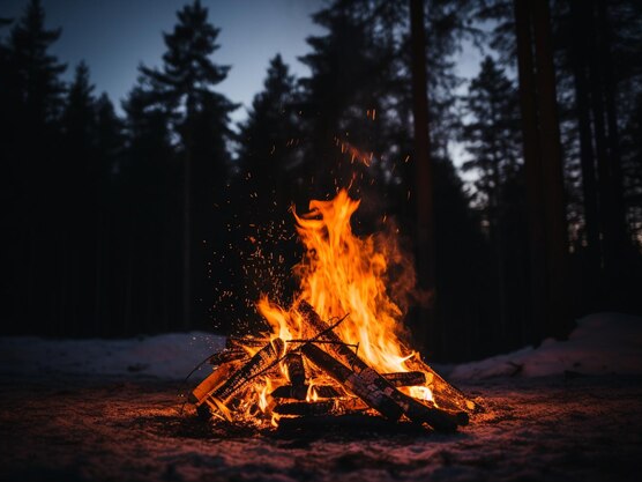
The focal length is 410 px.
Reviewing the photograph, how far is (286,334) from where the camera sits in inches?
226

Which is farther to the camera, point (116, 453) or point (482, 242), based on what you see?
point (482, 242)

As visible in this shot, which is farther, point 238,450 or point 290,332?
point 290,332

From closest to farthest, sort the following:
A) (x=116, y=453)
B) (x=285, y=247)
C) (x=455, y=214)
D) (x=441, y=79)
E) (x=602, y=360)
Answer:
(x=116, y=453) < (x=602, y=360) < (x=441, y=79) < (x=285, y=247) < (x=455, y=214)

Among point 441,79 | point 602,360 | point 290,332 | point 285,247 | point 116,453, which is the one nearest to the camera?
point 116,453

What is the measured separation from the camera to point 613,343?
8.53 metres

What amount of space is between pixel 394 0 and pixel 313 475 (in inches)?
492

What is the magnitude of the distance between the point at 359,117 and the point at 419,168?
23.1 ft

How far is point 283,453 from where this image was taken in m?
3.40

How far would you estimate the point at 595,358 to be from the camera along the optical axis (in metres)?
8.10

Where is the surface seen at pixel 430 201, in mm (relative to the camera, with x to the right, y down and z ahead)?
(2813, -1016, 10635)

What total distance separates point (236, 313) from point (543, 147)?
21056 millimetres

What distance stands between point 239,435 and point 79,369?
881 cm

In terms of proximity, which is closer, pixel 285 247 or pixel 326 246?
pixel 326 246

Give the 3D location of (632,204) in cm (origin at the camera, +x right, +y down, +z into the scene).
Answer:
(1683, -201, 2245)

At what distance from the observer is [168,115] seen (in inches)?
934

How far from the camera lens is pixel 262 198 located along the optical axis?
71.6 ft

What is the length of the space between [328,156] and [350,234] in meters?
11.7

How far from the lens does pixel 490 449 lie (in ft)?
11.3

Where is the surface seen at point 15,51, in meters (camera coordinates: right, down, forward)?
(-19.76, -12.26, 26.26)

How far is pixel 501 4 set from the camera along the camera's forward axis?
1246 centimetres

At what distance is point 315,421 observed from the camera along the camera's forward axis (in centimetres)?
412

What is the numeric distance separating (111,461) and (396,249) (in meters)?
13.8
